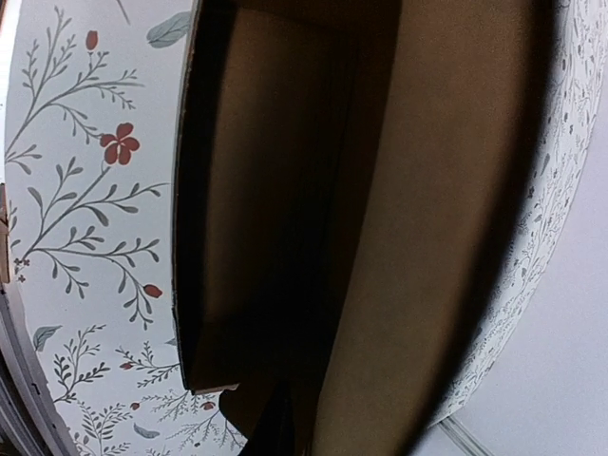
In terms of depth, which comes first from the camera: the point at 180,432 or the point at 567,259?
The point at 180,432 is nearer the lens.

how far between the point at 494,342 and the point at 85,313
~603 mm

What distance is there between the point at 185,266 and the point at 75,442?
They're about 196 mm apart.

